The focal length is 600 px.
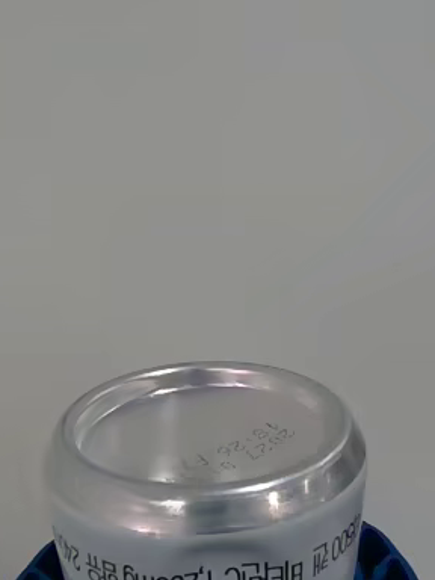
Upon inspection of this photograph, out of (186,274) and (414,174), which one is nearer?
(186,274)

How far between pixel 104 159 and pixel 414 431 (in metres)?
0.291

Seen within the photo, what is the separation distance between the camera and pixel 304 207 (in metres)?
0.277

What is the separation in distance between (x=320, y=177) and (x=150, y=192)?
98 millimetres

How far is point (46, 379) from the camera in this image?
0.199m

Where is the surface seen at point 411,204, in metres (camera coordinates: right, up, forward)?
(0.110, 0.048, 0.340)

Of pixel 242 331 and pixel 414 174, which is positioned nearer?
pixel 242 331

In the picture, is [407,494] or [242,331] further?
[407,494]

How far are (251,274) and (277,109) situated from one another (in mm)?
70

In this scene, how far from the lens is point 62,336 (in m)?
0.201

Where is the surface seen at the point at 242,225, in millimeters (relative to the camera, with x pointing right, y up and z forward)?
(10, 26, 252)

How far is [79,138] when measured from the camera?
0.195 metres

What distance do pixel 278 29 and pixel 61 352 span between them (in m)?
0.156

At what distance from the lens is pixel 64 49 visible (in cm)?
18.7

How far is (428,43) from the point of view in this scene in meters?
0.323

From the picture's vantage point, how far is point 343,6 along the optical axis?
0.273 m

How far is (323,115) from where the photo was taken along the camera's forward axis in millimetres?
276
